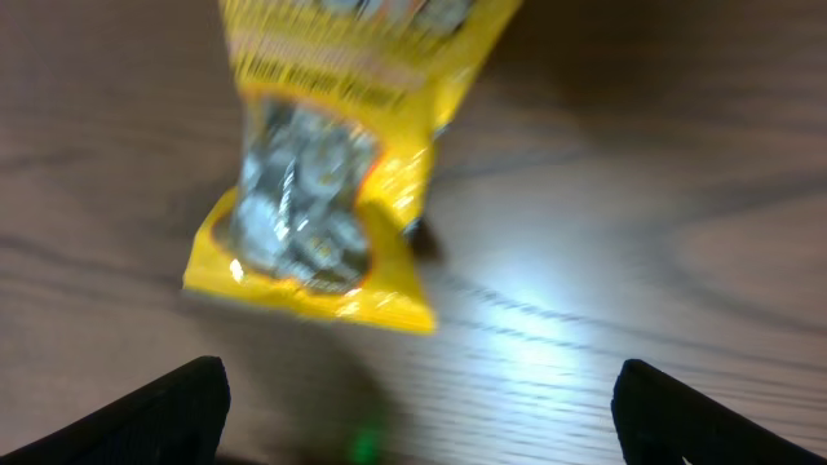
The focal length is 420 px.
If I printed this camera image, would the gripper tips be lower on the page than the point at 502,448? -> no
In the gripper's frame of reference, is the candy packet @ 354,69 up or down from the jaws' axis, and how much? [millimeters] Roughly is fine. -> up 61 millimeters
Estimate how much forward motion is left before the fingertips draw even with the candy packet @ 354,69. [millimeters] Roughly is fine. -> 66 millimeters
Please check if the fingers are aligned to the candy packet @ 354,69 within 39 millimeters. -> no
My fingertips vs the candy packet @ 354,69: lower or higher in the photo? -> lower
